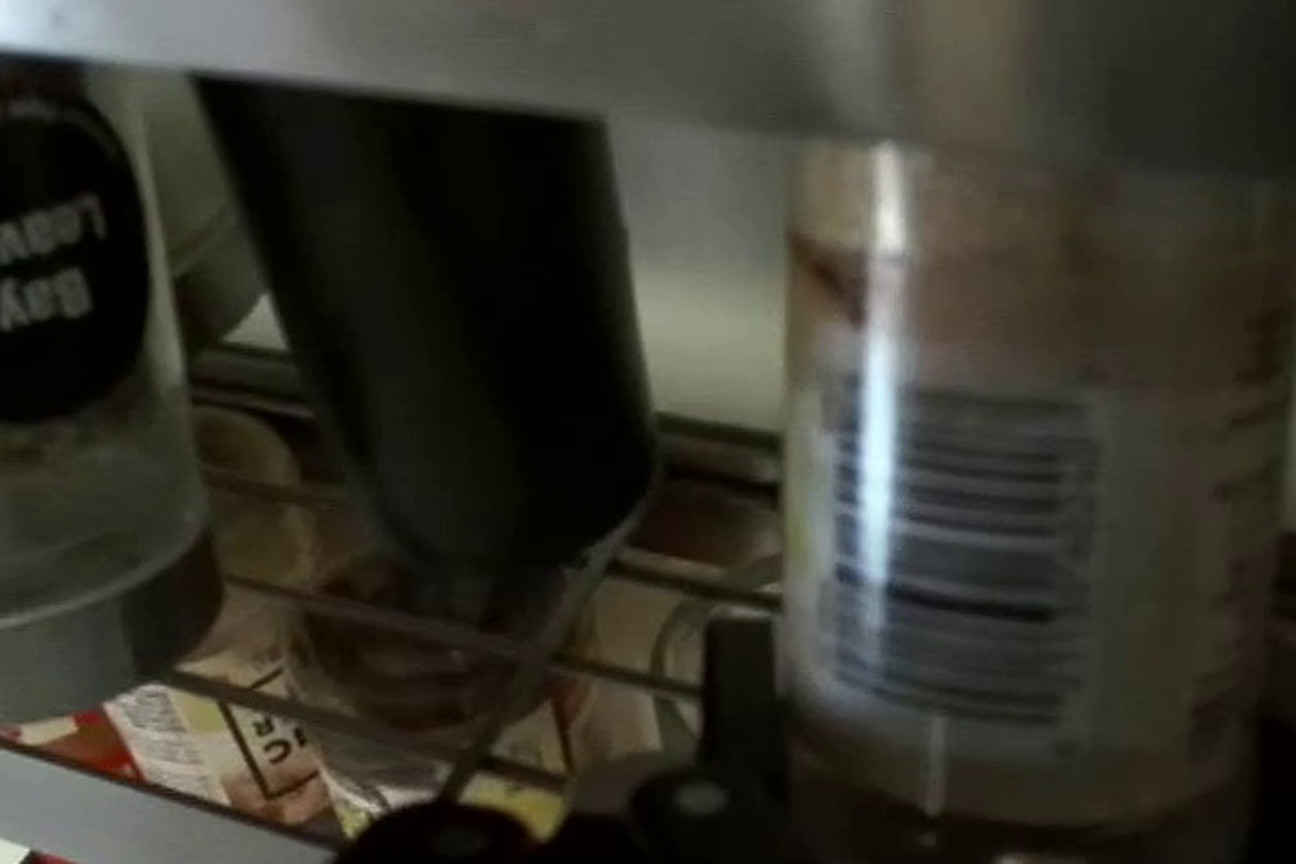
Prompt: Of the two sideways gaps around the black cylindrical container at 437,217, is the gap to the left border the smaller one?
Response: yes

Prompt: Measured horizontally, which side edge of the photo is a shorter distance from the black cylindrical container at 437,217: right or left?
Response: left

